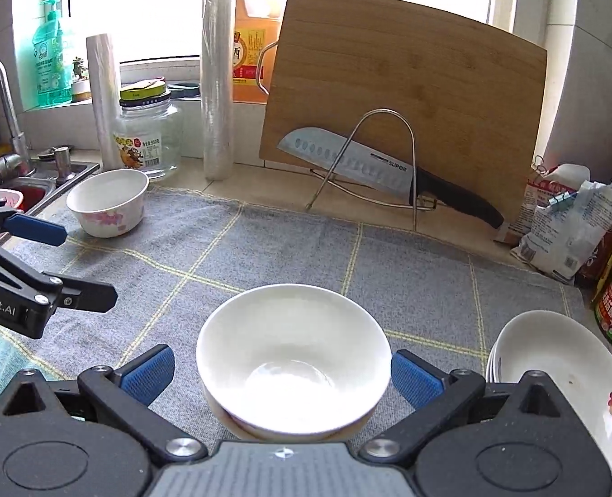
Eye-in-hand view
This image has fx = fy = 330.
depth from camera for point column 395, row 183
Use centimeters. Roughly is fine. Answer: 40 cm
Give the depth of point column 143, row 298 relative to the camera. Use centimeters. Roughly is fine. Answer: 29 cm
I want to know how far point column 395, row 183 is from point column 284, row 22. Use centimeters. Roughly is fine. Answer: 26 cm
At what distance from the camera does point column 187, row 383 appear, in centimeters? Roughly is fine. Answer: 23 cm
